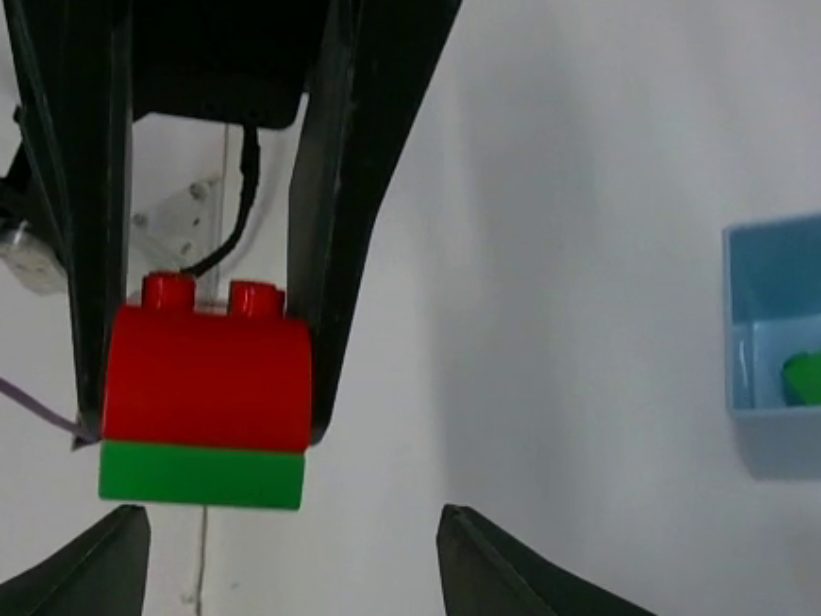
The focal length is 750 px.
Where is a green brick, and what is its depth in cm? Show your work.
Position in the image: (138, 471)
Edges: (101, 469), (303, 480)
Span in the image = √((303 - 101)² + (480 - 469)²) = 202 px
True span ≈ 3.1 cm
Distance = focal length × true span / span in the image = 750 × 3.1 / 202 = 11.5 cm
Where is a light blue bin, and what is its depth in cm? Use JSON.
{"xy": [806, 276], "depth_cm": 27.5}
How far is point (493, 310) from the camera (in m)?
0.392
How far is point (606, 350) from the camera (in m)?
0.347
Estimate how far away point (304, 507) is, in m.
0.412
